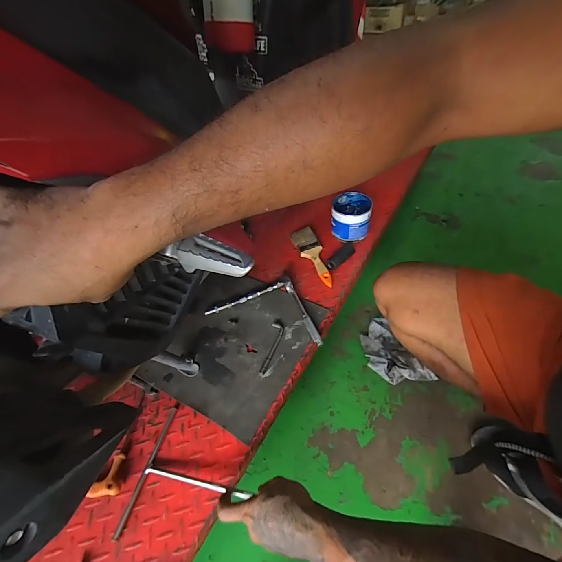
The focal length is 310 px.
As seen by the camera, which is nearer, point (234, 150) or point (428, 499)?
point (234, 150)

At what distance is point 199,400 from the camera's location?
0.586m

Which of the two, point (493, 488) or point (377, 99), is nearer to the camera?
point (377, 99)

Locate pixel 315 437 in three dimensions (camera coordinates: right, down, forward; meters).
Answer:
(0.072, 0.333, 0.661)

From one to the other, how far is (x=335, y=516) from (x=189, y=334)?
46.2 centimetres

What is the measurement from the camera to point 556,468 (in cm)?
32.2

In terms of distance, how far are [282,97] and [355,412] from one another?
662 millimetres

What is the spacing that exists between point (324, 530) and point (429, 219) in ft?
3.295

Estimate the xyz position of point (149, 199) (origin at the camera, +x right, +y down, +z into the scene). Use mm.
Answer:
(-80, -49, 188)

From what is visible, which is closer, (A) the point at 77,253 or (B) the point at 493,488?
(A) the point at 77,253

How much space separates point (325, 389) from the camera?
72.8cm

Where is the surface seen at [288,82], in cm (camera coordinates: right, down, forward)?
(0.4, -12.1, 19.0)

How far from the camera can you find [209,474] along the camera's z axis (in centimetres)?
50.3

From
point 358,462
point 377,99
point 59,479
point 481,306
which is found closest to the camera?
point 377,99

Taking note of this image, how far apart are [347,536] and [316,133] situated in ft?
1.232

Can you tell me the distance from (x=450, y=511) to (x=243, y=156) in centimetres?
69.6

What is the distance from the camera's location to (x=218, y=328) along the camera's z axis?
0.696 m

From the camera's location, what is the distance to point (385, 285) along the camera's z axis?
1.901 ft

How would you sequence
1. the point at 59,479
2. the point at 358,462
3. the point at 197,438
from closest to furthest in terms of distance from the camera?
the point at 59,479
the point at 197,438
the point at 358,462

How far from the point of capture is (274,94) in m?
0.190

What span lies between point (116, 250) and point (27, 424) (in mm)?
203

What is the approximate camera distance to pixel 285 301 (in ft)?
2.340

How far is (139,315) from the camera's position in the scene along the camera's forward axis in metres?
0.371
